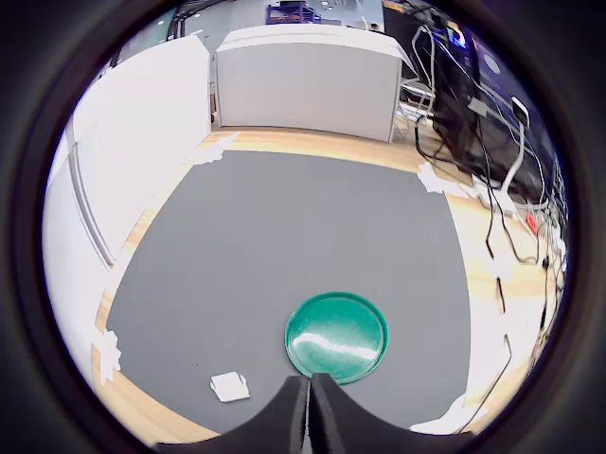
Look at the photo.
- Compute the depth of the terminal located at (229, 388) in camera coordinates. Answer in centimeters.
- Looks like 16.2cm.
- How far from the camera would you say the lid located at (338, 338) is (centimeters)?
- Roughly 20.6cm from the viewpoint.
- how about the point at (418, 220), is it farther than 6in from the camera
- yes
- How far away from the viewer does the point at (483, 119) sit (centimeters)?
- The point at (483, 119) sits about 30.0cm away.
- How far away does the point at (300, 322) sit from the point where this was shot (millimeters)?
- I'd estimate 215mm.
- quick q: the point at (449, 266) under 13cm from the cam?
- no
